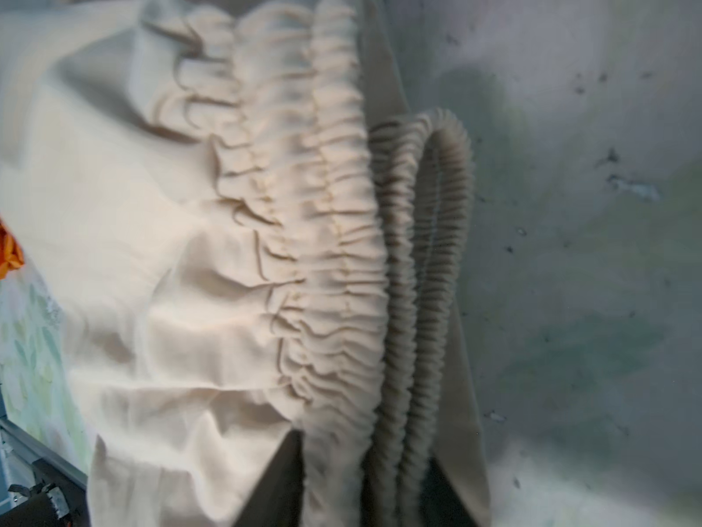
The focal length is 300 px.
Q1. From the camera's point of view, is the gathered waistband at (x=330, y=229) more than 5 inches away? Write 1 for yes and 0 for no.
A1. 0

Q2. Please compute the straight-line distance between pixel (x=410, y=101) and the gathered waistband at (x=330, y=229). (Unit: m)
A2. The gathered waistband at (x=330, y=229) lies at a distance from pixel (x=410, y=101) of about 0.065 meters.

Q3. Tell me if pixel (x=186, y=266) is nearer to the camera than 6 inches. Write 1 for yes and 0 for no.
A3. 1

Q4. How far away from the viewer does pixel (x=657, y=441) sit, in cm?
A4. Pixel (x=657, y=441) lies at roughly 8.4 centimeters from the camera.

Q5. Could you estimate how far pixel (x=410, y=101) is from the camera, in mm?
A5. Pixel (x=410, y=101) lies at roughly 107 millimeters from the camera.

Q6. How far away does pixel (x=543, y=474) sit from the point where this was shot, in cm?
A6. Pixel (x=543, y=474) has a depth from the camera of 9.9 centimeters.

